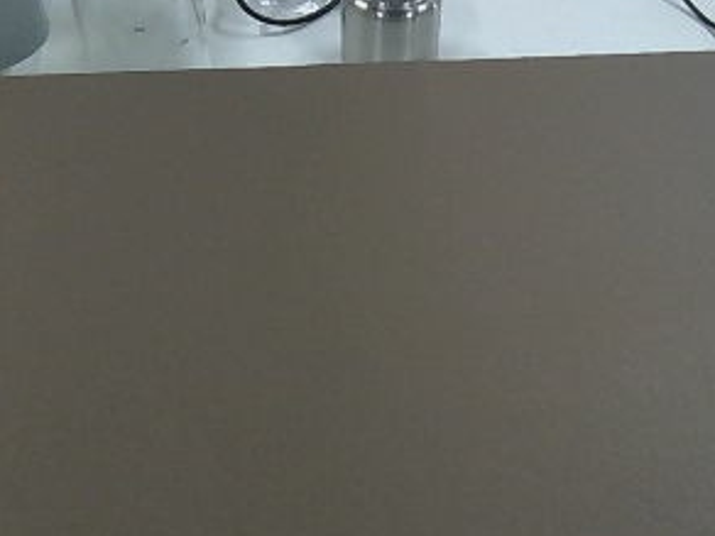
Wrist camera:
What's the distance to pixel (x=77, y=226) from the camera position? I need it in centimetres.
Looks like 42.0 centimetres.

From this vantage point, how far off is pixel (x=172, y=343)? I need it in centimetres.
Depth: 38.2 centimetres.

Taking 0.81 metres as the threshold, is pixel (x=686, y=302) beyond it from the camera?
no

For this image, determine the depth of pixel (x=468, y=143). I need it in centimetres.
The depth is 45.7 centimetres.

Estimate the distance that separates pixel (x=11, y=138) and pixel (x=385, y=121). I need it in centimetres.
Looks like 14.3 centimetres.

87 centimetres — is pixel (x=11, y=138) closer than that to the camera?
yes

